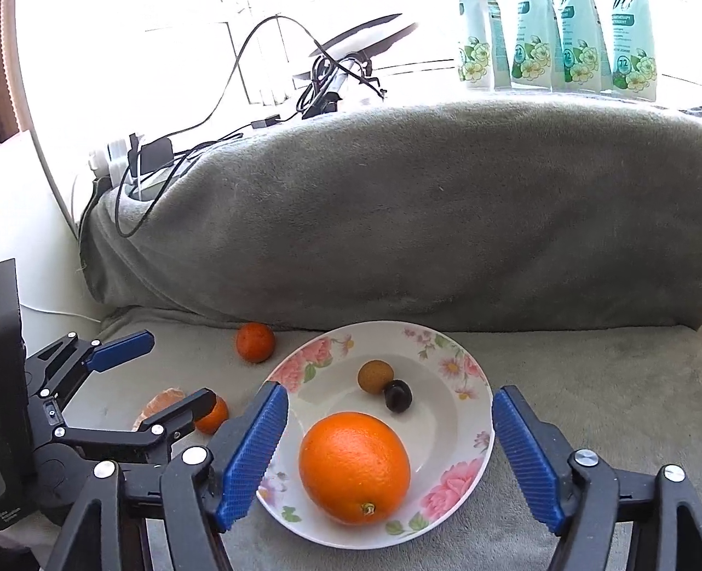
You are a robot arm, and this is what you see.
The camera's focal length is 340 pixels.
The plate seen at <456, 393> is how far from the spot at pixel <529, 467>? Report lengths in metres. 0.15 metres or so.
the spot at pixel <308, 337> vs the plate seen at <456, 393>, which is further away the spot at pixel <308, 337>
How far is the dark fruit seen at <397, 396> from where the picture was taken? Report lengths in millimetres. It's about 231 millimetres away.
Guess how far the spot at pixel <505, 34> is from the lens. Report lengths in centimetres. Looks like 26 centimetres.
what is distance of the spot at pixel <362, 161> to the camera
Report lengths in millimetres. Somewhere near 216 millimetres.
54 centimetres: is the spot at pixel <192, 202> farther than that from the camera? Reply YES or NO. NO
